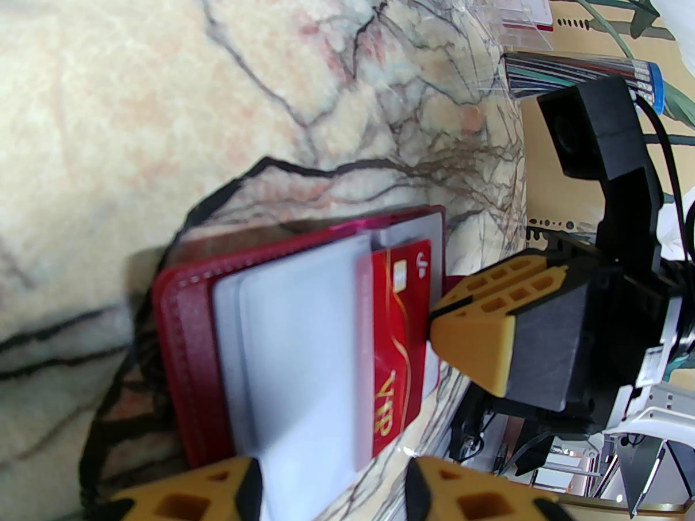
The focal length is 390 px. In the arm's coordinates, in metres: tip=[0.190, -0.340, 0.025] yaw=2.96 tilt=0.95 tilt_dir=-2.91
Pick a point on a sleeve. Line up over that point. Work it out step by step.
Sleeve: at (307, 345)
Going straight down, the gripper lands at: (281, 445)
Gap right in the image ≈ 0.010 m
Gap up in the image ≈ 0.027 m
Image right, in the arm's axes = (cos(yaw), sin(yaw)) = (cos(2.96), sin(2.96)) = (-0.984, 0.181)
Image up, in the arm's axes = (-sin(yaw), cos(yaw)) = (-0.181, -0.984)
Move = gap right * image right + gap up * image up = 0.010 * (-0.984, 0.181) + 0.027 * (-0.181, -0.984) = (-0.015, -0.025) m
Target = tip + move = (0.190, -0.340) + (-0.015, -0.025) = (0.175, -0.365) m
Distance to move = sqrt((-0.015)^2 + (-0.025)^2) = 0.029 m
Lined up before the move (within 0.02 m)? 0.029 >= 0.02, so no
